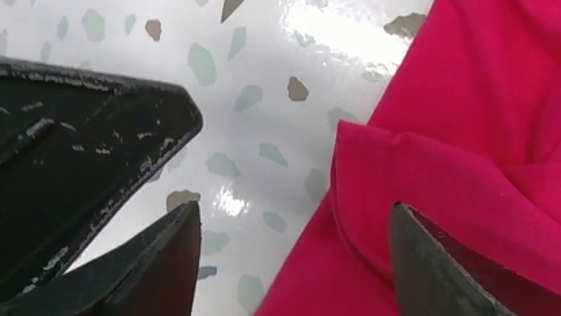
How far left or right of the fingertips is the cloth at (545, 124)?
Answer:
Should be 8.2cm to the right.
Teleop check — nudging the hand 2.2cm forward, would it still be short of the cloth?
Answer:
yes
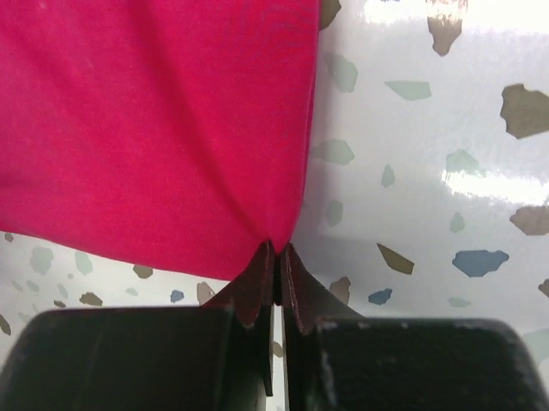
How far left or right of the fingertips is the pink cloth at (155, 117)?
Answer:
Should be 5.1cm to the left.
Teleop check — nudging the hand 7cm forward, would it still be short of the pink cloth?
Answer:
no
